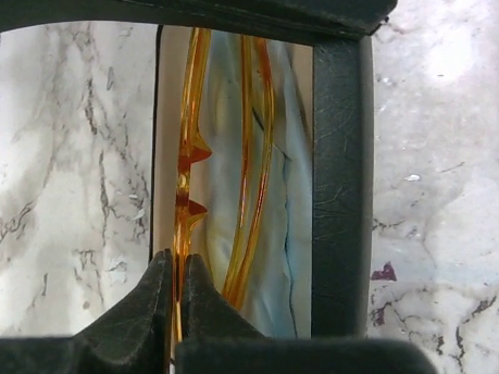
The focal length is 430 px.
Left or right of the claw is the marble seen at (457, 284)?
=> right
